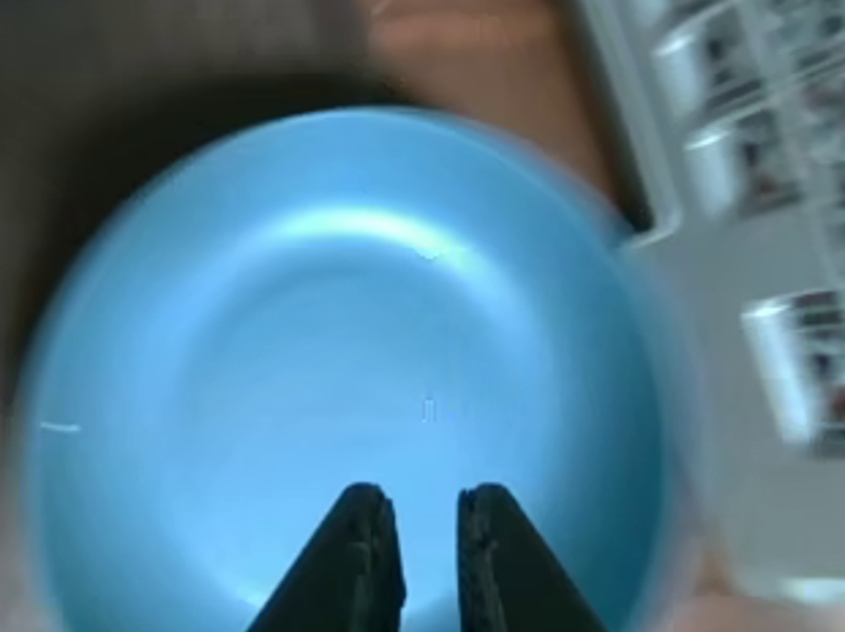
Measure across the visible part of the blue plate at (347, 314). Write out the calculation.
Physical span ≈ 20.8 cm
Edge pixels: (23, 407), (661, 407)
Span in pixels = 661 − 23 = 638 px
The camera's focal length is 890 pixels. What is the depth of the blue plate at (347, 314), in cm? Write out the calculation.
Depth = focal length × physical span / span in pixels = 890 × 20.8 / 638 = 29.0 cm
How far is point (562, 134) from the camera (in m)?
0.391
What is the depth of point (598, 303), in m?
0.321
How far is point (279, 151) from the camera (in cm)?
28.8
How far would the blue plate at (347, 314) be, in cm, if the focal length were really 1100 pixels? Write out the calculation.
Depth = focal length × physical span / span in pixels = 1100 × 20.8 / 638 = 35.9 cm
